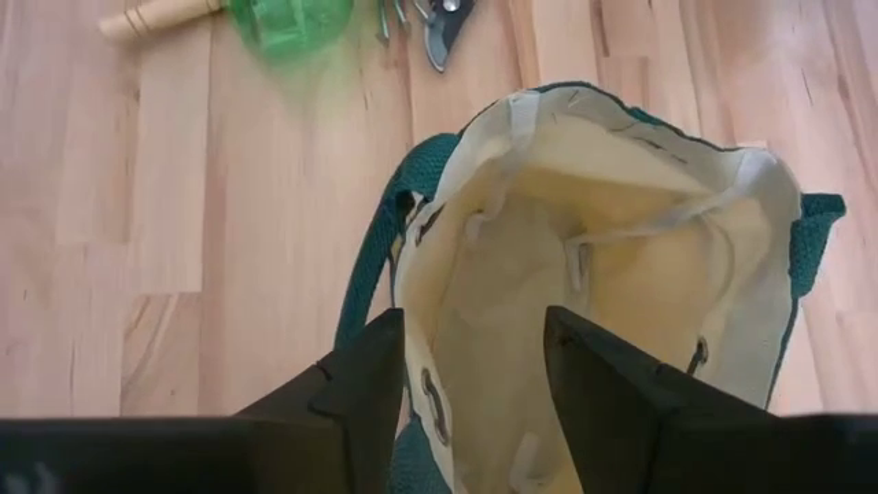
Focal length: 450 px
(1) Tell me the along-axis distance from the gripper's tips to the wooden handle.
Solution: about 23 cm
(2) the move, not forward, that aims the claw at the wooden handle?
Solution: 21 cm left and 9 cm up
